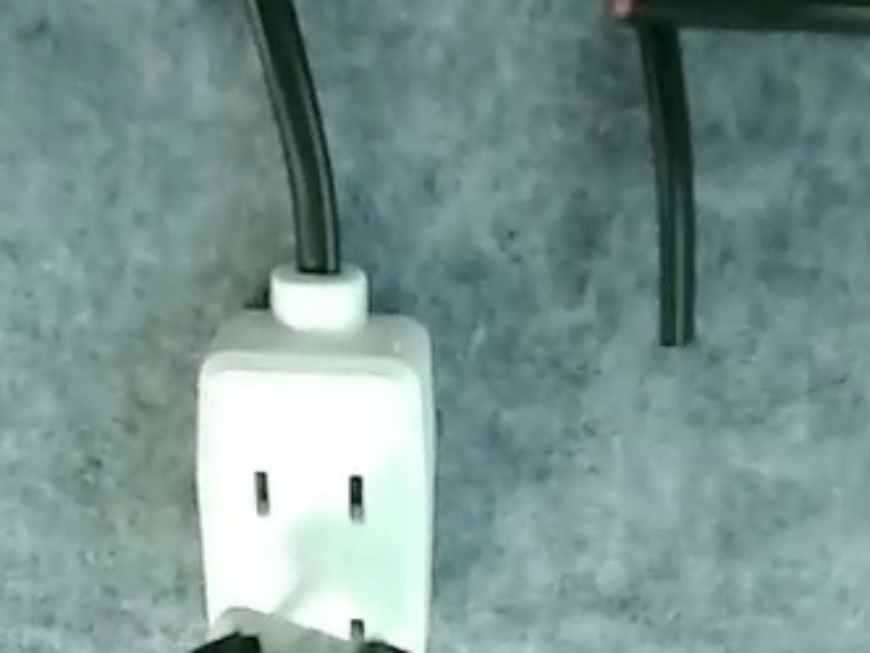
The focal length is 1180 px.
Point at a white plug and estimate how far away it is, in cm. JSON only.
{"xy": [313, 384], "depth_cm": 14.1}
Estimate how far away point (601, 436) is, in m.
0.161
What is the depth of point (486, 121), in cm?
14.4
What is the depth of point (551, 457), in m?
0.163
